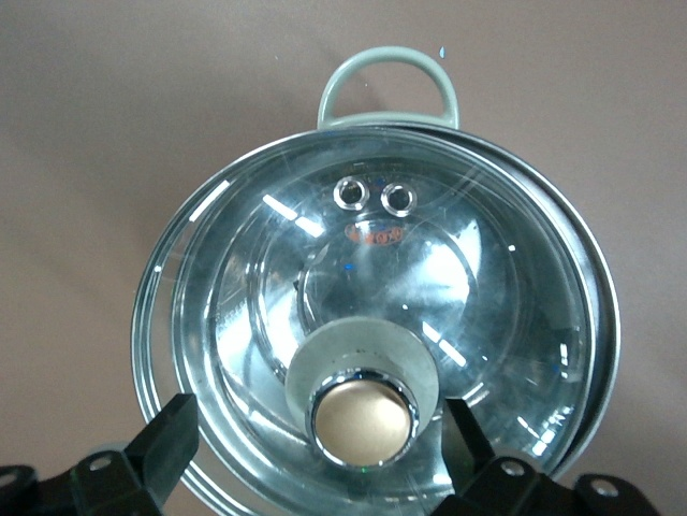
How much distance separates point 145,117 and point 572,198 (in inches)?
13.75

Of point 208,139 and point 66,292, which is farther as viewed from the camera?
point 66,292

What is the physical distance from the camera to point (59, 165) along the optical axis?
1.165ft

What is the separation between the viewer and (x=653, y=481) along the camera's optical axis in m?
0.362

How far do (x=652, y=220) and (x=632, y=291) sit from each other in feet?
0.189

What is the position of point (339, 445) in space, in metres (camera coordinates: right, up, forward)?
(-0.003, -0.071, 0.160)

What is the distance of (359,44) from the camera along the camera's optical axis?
315mm

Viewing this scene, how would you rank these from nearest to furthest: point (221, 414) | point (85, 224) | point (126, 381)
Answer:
point (221, 414) → point (85, 224) → point (126, 381)

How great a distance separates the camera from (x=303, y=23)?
0.315m

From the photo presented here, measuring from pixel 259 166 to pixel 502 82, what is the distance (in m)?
0.212

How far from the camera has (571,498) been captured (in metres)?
0.099

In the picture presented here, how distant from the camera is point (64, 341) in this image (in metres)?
0.390

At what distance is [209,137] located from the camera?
33.9 centimetres

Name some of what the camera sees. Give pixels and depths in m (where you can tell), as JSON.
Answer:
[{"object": "glass lid", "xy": [377, 324]}, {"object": "tan knob", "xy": [363, 419], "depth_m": 0.158}]

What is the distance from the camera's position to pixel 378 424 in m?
0.159

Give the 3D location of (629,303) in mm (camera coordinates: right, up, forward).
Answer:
(229, -33, 334)

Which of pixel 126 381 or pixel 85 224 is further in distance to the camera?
pixel 126 381

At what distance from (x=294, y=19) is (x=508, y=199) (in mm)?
221
